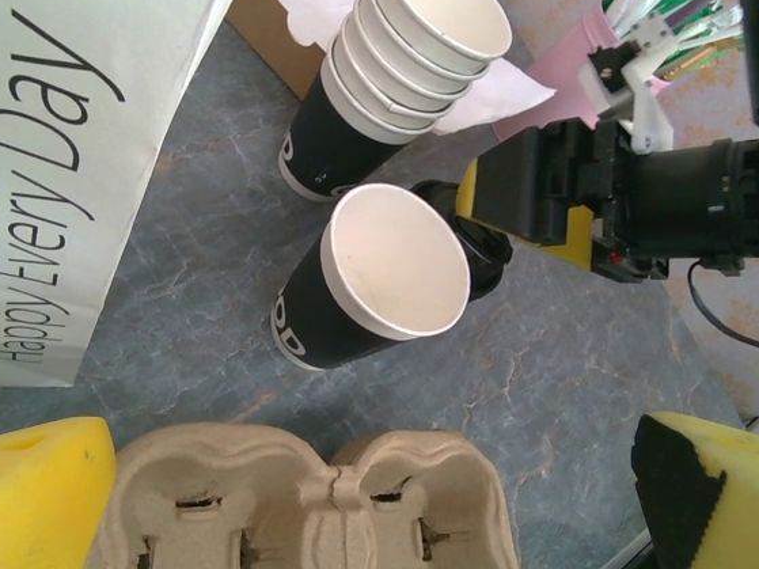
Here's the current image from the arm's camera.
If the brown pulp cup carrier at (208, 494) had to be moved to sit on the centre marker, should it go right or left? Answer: right
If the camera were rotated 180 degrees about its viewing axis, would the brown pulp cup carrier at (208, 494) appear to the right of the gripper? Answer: yes
